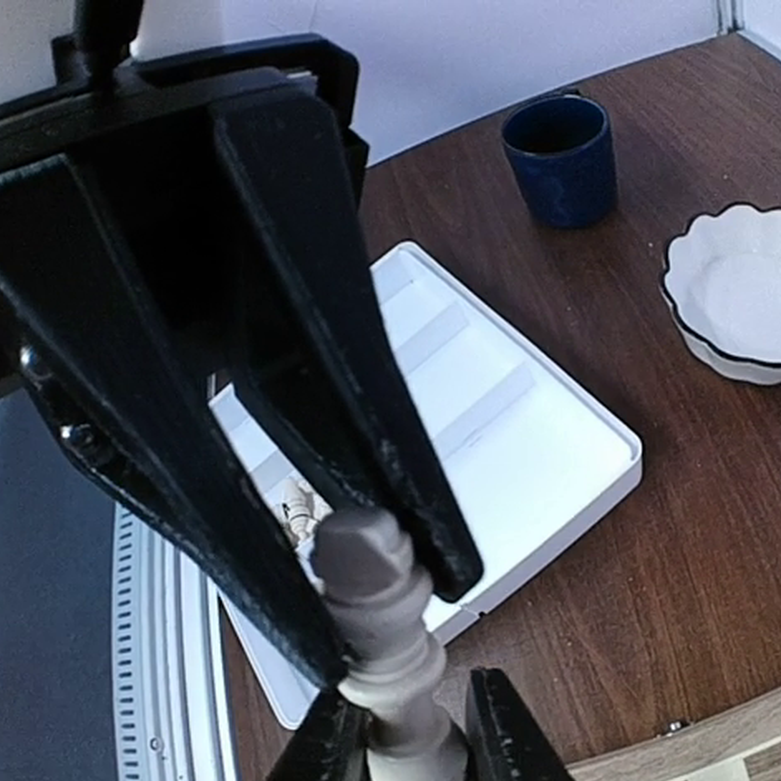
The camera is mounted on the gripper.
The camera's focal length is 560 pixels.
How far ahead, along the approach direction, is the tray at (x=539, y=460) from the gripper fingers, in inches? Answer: 9.9 in ahead.
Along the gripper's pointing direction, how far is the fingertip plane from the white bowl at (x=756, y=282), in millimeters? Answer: Approximately 292 mm.
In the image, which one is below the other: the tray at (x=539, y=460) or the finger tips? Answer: The finger tips appear below the tray at (x=539, y=460) in the image.
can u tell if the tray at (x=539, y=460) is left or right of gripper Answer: Right for the tray at (x=539, y=460).
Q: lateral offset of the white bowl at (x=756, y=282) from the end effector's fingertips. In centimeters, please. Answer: About 25.0 cm to the right, I think.
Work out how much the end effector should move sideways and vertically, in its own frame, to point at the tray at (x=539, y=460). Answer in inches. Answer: Move the gripper 3.2 in to the right and 3.8 in down.
